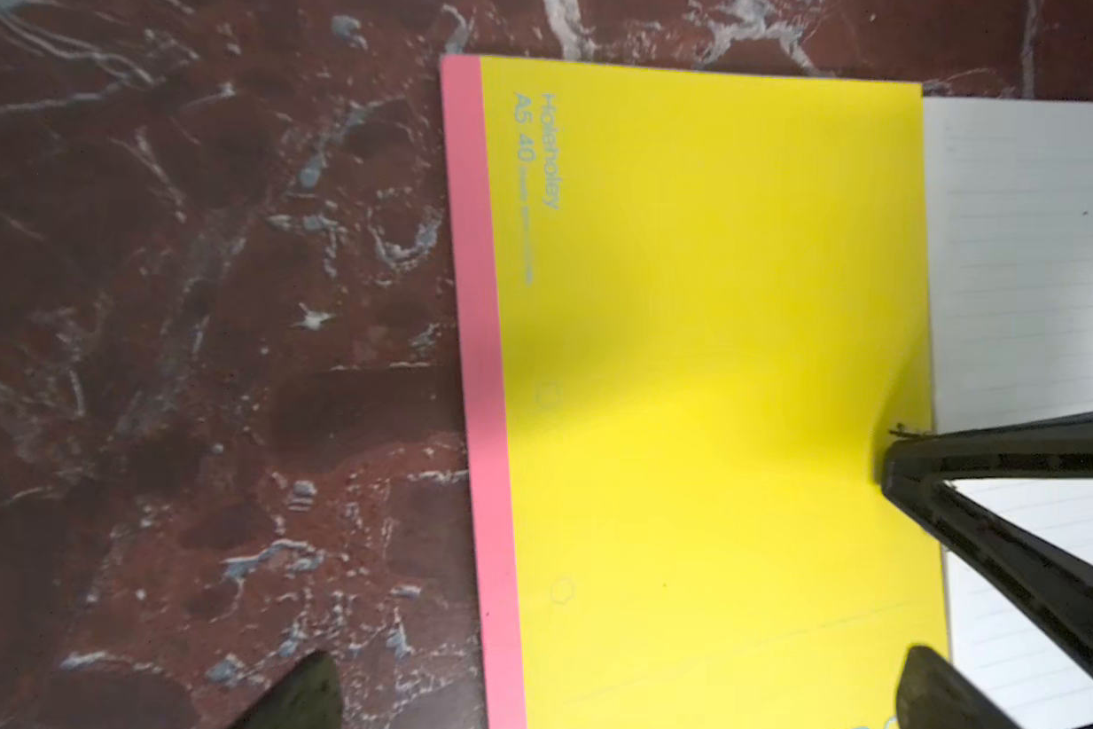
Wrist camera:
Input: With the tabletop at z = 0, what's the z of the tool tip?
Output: ~67 millimetres
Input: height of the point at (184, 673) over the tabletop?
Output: ~0 millimetres
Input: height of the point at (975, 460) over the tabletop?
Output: ~24 millimetres
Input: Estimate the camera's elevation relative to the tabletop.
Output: ~158 millimetres
